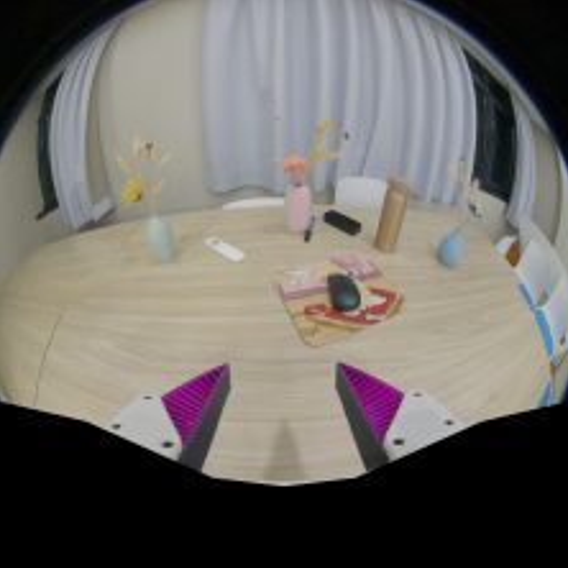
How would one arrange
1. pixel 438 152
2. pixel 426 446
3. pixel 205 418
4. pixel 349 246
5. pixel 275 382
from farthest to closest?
1. pixel 438 152
2. pixel 349 246
3. pixel 275 382
4. pixel 205 418
5. pixel 426 446

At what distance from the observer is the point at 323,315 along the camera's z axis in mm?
425

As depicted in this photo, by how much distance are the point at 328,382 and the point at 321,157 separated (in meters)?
0.50

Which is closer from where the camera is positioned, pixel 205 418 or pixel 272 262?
pixel 205 418

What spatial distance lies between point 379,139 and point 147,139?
124.2 cm

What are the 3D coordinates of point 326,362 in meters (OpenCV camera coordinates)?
(0.071, 0.131, 0.356)

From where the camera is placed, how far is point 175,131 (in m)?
0.84

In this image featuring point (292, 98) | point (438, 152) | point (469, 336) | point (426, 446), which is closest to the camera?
point (426, 446)

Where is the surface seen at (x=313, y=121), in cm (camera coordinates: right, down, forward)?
(13.8, -76.6, 84.4)

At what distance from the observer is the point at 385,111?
78.8 centimetres

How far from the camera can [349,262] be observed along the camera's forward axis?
1.795 ft

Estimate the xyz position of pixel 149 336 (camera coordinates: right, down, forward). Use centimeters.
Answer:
(-26.7, 10.4, 37.9)

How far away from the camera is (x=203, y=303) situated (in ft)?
1.47

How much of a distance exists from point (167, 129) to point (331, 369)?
1.25 meters

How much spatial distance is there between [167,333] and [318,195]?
1.10 m

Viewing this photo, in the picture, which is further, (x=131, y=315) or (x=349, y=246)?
(x=349, y=246)

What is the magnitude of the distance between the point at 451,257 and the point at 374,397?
61.5 centimetres

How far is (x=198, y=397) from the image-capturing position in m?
0.11

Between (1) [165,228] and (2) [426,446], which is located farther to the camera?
(1) [165,228]

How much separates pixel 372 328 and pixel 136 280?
22.53 inches

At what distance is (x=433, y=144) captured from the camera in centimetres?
86.5

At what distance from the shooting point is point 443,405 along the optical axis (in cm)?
27.2

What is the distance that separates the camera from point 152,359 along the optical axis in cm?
34.2
